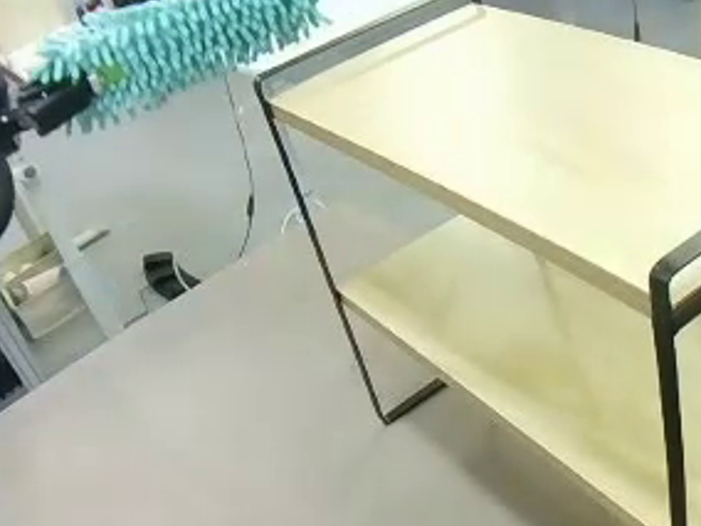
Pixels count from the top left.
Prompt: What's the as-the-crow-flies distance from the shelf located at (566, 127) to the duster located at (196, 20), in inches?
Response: roughly 17.3 in

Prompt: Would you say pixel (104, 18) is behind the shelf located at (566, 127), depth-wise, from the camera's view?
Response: yes

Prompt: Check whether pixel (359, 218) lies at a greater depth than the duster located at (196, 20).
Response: yes

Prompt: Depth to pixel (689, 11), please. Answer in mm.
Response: It's about 3601 mm away.

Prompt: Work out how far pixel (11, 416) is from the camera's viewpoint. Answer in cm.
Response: It's 106.0 cm away.

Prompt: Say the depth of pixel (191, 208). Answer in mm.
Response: Around 3304 mm.

